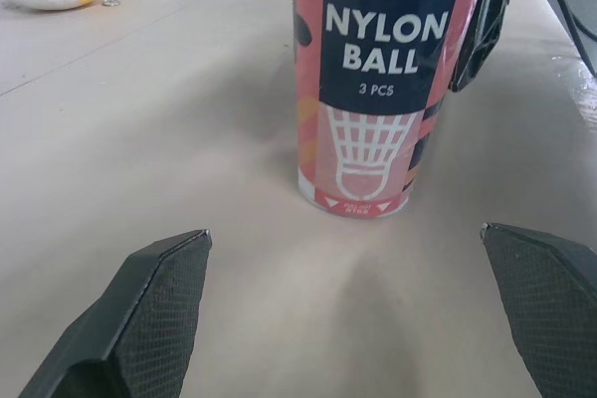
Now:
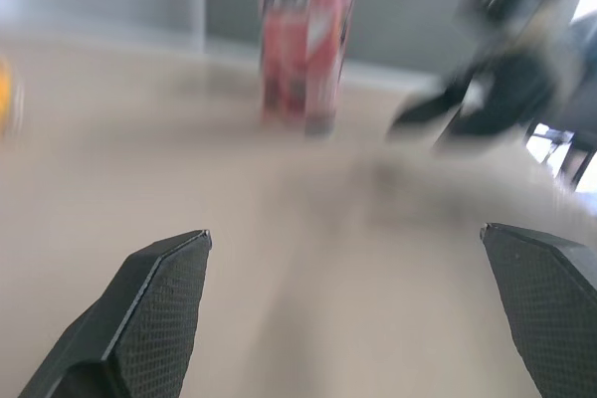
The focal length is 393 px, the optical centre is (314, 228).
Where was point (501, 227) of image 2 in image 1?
on the gripper
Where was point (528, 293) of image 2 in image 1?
on the gripper
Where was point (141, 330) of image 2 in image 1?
on the gripper
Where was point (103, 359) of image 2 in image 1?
on the gripper
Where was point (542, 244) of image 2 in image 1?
on the gripper
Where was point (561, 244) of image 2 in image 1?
on the gripper
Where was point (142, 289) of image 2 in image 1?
on the gripper
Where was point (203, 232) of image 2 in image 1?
on the gripper
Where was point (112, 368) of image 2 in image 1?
on the gripper
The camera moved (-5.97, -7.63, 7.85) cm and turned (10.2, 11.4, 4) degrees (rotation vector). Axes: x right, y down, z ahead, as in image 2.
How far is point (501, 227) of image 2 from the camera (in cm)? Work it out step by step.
In image 1: it moves with the camera, so can't triangulate
Depth ≈ 9.6 cm
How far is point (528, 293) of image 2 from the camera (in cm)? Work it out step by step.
In image 1: it moves with the camera, so can't triangulate
Depth ≈ 8.1 cm
